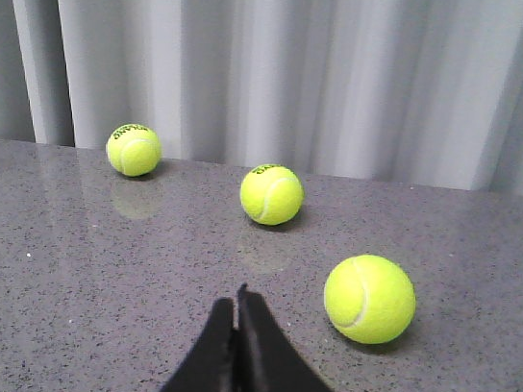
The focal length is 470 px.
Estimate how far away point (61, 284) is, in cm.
42.0
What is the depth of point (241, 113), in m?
0.664
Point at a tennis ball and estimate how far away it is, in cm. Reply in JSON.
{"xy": [369, 296], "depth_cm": 34.3}
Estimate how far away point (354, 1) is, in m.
0.575
